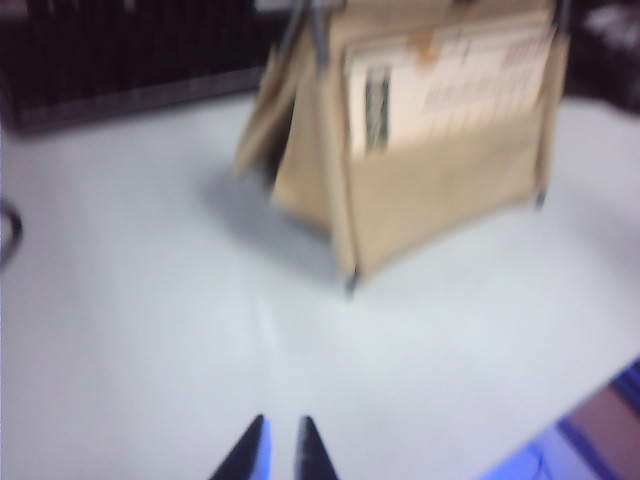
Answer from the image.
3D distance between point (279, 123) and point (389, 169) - 7 centimetres
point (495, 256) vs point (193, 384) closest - point (193, 384)
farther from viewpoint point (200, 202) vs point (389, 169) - point (200, 202)
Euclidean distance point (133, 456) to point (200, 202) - 16 centimetres
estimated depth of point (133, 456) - 19 centimetres
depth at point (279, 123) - 25 centimetres
